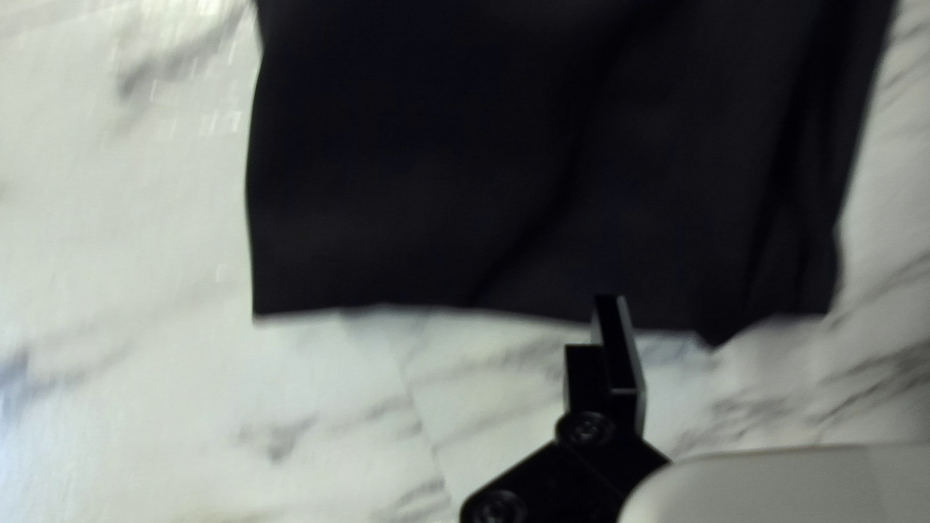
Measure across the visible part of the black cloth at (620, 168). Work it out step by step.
Physical size ≈ 23.6 cm
Edges: (247, 168), (850, 168)
Apparent size = 850 - 247 = 603 px
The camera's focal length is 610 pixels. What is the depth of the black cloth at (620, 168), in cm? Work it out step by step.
Distance = focal length · physical size / apparent size = 610 · 23.6 / 603 = 23.9 cm
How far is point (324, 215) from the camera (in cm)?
23.0
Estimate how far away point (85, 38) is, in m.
0.229
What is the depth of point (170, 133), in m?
0.244
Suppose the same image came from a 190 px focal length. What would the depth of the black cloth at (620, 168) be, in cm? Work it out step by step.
Distance = focal length · physical size / apparent size = 190 · 23.6 / 603 = 7.4 cm
